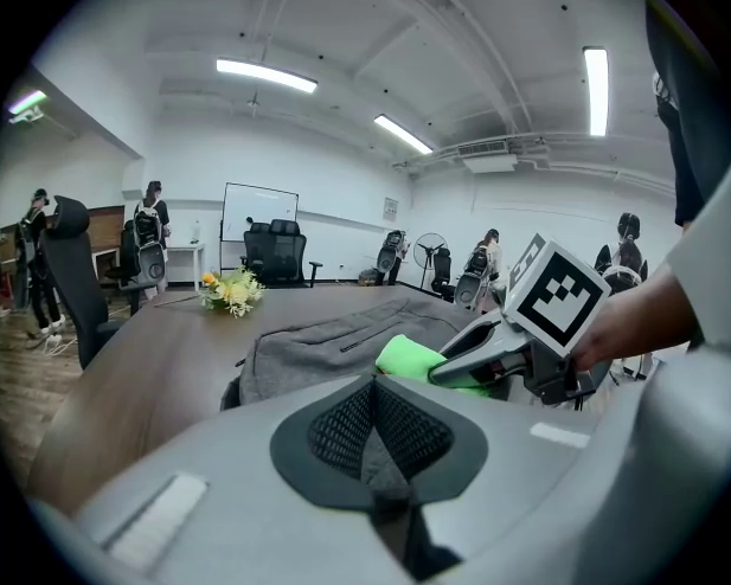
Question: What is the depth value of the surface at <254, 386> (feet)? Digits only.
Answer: 0.5

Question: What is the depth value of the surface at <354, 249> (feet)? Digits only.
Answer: 13.3

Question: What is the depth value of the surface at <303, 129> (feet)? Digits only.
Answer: 8.3

